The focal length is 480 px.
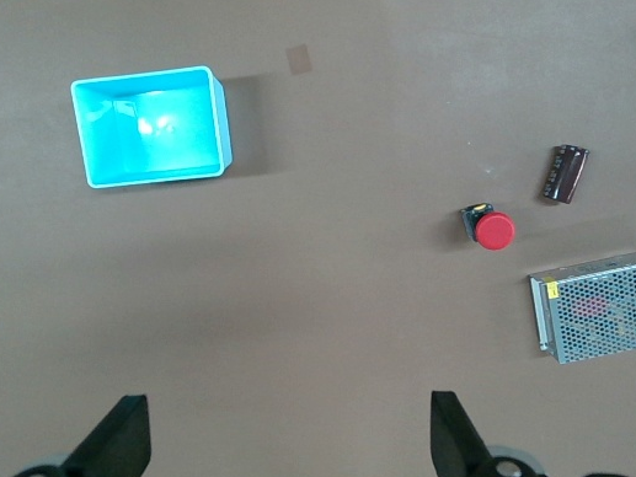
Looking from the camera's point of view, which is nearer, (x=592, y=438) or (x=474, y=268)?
(x=474, y=268)

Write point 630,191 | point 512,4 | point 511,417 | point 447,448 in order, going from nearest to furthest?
point 447,448 < point 512,4 < point 630,191 < point 511,417

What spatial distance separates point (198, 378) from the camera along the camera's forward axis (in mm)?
603

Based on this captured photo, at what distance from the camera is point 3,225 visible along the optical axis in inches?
22.61

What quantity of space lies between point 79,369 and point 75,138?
289mm

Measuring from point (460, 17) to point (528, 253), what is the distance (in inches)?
10.87

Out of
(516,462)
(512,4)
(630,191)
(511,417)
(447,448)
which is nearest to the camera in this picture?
(516,462)

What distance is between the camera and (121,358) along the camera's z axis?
60.2 cm

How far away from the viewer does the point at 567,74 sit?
51.0cm

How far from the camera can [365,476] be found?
2.034 ft

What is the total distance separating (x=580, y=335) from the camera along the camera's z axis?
1.749 ft

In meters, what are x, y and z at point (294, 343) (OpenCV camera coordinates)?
(-0.028, 0.128, 0.588)

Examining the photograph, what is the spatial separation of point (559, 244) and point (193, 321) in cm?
44.4

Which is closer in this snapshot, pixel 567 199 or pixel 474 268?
pixel 567 199

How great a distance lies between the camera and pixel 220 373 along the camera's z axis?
60.0 cm

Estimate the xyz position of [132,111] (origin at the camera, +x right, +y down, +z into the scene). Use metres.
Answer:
(-0.211, -0.145, 0.538)

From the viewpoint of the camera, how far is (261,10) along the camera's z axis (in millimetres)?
512

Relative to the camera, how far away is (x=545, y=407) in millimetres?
590

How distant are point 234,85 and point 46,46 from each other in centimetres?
21.8

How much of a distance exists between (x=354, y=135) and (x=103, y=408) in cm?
46.7

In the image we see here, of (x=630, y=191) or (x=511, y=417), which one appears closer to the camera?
(x=630, y=191)

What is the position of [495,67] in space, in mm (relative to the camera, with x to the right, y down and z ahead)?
(194, -188, 512)

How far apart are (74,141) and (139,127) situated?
8.1cm
